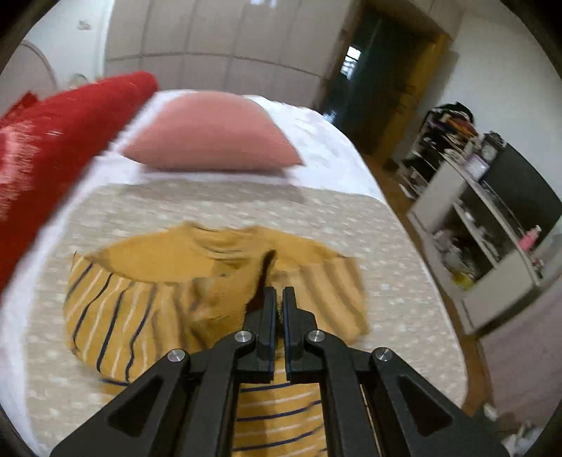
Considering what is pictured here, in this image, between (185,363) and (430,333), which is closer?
(185,363)

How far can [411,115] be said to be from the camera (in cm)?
176.7

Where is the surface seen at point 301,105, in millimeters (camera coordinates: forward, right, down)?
(1798, 213, -1261)

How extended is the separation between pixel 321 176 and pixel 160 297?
0.55 m

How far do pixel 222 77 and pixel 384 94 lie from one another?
2.00m

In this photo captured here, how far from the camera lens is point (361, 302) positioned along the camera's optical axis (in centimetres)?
33.4

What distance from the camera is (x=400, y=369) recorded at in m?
0.06

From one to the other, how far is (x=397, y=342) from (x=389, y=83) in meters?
2.90

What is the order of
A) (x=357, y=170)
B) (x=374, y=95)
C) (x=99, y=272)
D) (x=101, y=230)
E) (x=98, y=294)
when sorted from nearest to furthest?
1. (x=98, y=294)
2. (x=99, y=272)
3. (x=101, y=230)
4. (x=357, y=170)
5. (x=374, y=95)

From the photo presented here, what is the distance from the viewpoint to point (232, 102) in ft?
1.58

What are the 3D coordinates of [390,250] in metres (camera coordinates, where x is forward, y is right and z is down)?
(0.480, 0.272, 0.035)

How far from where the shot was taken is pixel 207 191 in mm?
460

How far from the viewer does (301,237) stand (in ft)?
1.44

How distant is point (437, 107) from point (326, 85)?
1339 millimetres

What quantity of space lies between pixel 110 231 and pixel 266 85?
1871 millimetres

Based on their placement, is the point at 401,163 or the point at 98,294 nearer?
the point at 98,294

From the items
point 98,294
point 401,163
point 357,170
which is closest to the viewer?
point 98,294

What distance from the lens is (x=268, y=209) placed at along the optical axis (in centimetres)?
46.7

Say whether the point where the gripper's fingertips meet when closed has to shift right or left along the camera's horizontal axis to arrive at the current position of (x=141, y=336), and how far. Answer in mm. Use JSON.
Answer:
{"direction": "left", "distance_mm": 177}

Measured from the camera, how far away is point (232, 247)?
355 mm

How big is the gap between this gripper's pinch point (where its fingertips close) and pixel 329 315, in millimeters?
211

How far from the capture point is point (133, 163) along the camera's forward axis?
45.9cm

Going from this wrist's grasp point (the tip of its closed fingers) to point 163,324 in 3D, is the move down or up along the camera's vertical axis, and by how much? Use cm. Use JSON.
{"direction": "down", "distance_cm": 8.1}

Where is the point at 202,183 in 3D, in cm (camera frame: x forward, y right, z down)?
(47.1, -17.9, -12.4)

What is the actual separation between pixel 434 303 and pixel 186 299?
52.6 centimetres

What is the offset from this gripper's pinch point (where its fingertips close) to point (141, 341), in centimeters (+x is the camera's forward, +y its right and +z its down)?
(8.1, -17.5, 10.0)

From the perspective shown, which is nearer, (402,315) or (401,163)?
(402,315)
